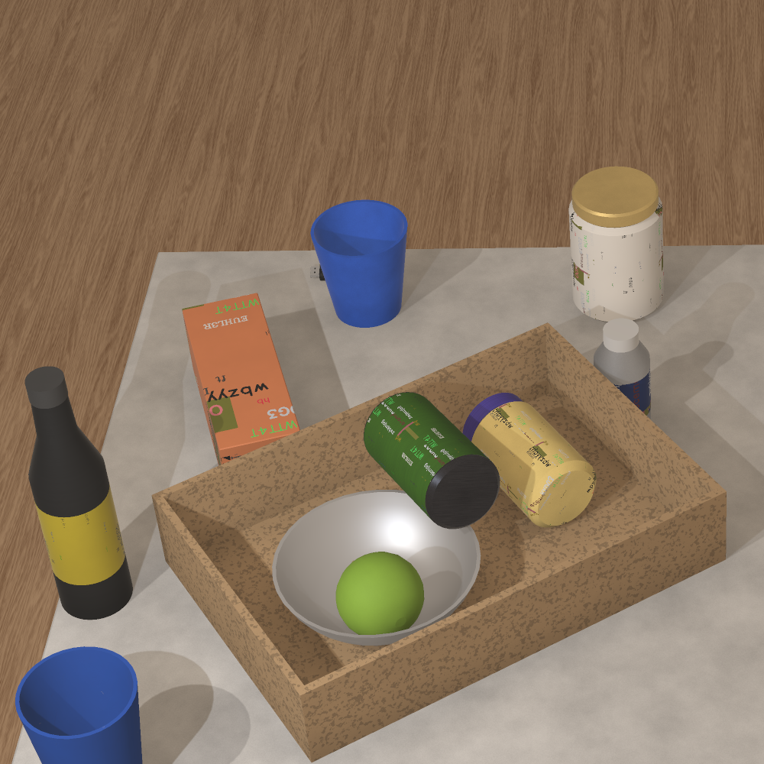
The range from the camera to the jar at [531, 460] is 1.84m.
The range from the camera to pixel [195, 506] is 1.85m.
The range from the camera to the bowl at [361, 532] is 1.85m.
